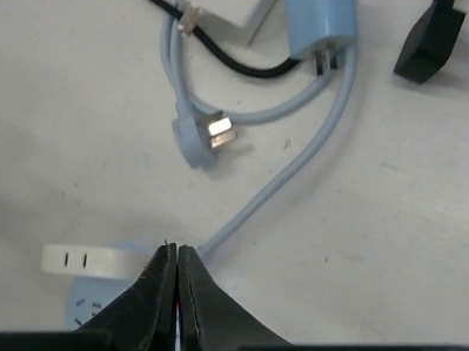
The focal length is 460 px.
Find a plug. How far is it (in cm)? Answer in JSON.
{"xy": [321, 5], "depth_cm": 25.7}
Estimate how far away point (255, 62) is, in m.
0.32
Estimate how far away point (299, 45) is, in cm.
27.6
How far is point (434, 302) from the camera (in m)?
0.25
